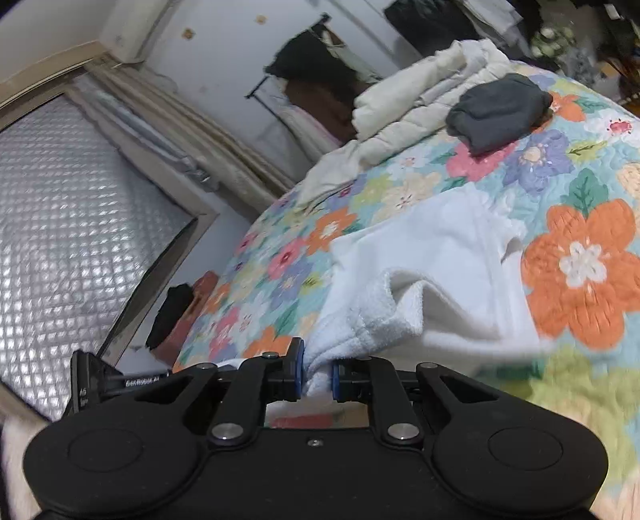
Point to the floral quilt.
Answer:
(576, 260)

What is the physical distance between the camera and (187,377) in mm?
82

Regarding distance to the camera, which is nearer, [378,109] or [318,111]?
[378,109]

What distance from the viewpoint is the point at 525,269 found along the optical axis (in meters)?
0.268

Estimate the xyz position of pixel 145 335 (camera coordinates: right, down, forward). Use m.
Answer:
(-0.813, 0.279, 1.251)

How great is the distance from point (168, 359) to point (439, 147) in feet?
4.172

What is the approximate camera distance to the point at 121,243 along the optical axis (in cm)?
124.2

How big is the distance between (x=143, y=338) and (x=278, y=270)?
0.898m

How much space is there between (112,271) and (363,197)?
1.189 metres

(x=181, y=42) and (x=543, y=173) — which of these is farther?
(x=181, y=42)

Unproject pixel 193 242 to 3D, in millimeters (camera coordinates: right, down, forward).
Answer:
(-706, -206, 1640)

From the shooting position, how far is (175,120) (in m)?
1.497

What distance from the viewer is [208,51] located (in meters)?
1.375

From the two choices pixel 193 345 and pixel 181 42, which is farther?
pixel 181 42

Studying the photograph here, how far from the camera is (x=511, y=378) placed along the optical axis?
0.220 meters

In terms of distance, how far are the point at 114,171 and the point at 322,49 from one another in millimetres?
1286

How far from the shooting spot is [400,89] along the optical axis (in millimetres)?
622

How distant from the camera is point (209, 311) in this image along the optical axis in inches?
41.66
